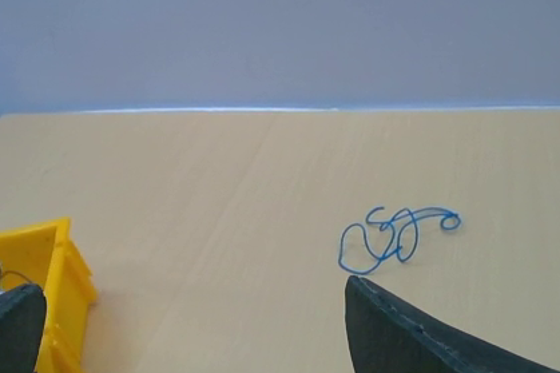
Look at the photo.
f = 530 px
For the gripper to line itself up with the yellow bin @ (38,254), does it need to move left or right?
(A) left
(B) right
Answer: A
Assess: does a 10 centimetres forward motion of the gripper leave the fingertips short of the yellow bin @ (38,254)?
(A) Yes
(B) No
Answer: A
